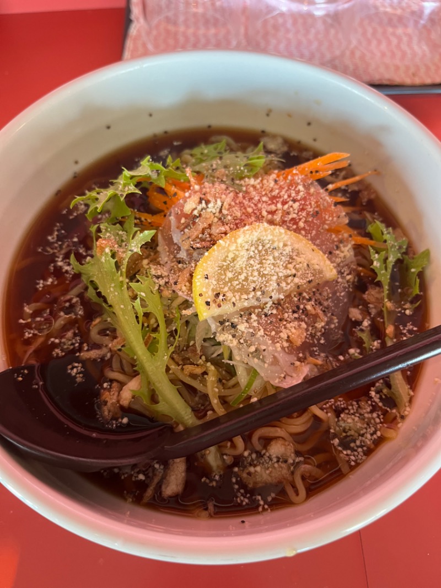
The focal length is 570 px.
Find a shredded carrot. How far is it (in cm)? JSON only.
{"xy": [317, 166], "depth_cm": 26.5}
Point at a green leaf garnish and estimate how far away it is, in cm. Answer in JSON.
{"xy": [133, 314], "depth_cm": 22.6}
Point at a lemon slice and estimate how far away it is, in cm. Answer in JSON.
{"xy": [256, 270], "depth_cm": 22.2}
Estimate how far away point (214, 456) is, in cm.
22.2
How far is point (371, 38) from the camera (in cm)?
32.4
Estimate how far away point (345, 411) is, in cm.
23.3
